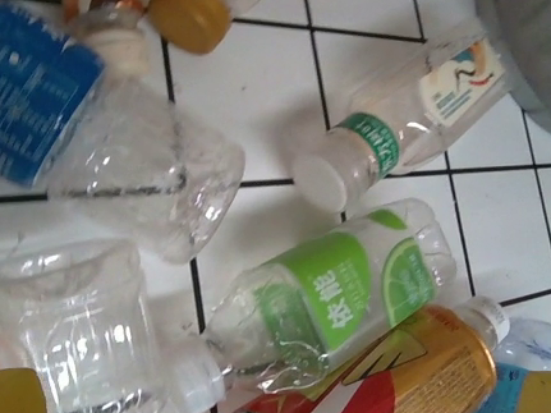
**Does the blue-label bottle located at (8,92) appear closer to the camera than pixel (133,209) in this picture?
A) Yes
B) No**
A

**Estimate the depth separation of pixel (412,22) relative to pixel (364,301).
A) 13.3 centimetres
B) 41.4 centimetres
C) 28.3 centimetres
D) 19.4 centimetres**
A

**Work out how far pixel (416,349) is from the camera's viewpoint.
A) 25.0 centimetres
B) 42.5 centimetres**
A

